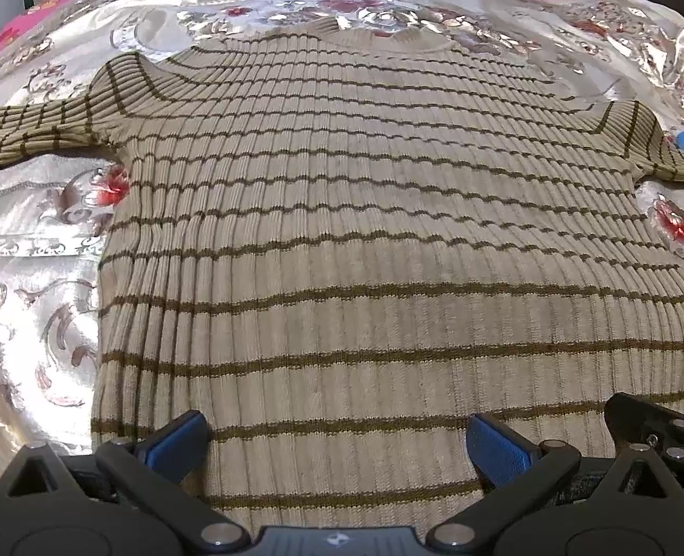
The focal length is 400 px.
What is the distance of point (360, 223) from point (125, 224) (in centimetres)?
12.0

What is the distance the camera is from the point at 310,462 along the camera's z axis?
13.1cm

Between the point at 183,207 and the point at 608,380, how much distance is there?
227 millimetres

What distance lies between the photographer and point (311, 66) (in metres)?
0.299

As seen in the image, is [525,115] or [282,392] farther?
[525,115]

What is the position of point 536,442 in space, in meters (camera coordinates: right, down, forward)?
(0.080, 0.064, 0.137)

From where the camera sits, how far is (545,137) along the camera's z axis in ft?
0.896

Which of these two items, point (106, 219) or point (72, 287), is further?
point (106, 219)

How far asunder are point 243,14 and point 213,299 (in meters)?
0.432

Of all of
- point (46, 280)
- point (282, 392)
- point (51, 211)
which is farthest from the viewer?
point (51, 211)

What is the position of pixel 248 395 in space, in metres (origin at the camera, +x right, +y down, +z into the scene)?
(-0.035, 0.044, 0.142)

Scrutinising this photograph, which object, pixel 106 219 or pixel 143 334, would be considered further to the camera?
pixel 106 219

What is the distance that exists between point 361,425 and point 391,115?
0.212 meters

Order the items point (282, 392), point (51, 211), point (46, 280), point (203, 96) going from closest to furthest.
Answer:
point (282, 392) < point (46, 280) < point (51, 211) < point (203, 96)

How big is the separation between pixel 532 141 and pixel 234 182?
21.8 centimetres

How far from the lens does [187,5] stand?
441mm

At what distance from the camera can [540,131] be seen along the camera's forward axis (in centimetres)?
27.7

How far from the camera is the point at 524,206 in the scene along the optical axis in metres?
0.221

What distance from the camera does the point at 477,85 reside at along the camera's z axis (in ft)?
1.016

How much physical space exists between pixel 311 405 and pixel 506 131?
0.801ft

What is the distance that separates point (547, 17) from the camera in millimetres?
600

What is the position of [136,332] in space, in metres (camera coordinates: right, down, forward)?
(-0.082, 0.020, 0.143)

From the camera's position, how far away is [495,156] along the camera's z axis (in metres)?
0.242
